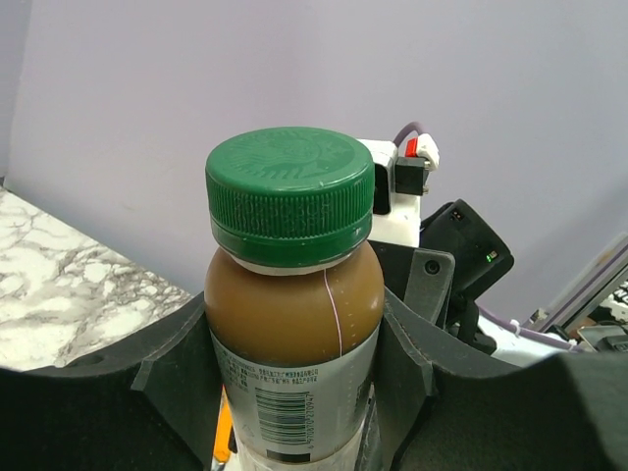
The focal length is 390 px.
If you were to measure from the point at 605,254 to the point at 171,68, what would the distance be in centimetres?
77.5

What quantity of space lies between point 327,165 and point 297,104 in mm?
573

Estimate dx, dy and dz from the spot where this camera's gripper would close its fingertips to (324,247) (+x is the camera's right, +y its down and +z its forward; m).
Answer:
(0.008, -0.017, -0.066)

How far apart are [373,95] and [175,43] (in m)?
0.332

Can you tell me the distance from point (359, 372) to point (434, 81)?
0.573m

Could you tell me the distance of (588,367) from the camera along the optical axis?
0.034m

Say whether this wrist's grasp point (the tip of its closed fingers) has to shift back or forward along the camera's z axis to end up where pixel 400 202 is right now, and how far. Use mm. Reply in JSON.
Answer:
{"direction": "forward", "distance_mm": 83}

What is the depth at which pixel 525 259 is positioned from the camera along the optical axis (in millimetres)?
651

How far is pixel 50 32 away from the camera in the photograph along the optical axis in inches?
25.41

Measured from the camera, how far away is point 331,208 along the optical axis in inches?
3.12

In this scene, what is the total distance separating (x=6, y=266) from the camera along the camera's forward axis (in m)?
0.601

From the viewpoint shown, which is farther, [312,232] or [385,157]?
[385,157]

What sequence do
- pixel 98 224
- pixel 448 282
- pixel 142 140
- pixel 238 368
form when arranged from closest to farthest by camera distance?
pixel 238 368 < pixel 448 282 < pixel 142 140 < pixel 98 224

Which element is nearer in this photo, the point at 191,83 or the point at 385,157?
the point at 385,157

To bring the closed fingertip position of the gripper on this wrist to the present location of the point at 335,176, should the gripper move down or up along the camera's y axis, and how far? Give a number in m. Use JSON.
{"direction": "up", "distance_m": 0.032}

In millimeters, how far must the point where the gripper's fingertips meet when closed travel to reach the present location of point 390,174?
95

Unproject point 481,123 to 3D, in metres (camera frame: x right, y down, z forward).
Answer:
(0.249, -0.178, 0.580)

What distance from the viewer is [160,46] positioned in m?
0.623

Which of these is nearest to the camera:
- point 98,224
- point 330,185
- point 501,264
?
point 330,185

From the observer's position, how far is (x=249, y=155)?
9.0 centimetres

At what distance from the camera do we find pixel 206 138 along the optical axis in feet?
2.201

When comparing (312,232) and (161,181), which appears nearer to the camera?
(312,232)

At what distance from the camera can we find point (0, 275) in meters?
0.585

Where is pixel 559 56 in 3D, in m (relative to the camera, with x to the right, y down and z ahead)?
(0.336, -0.255, 0.526)

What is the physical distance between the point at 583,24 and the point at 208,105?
1.835 ft

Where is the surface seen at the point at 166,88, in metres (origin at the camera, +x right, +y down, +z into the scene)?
(-0.256, -0.257, 0.648)

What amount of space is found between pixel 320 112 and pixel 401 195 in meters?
0.429
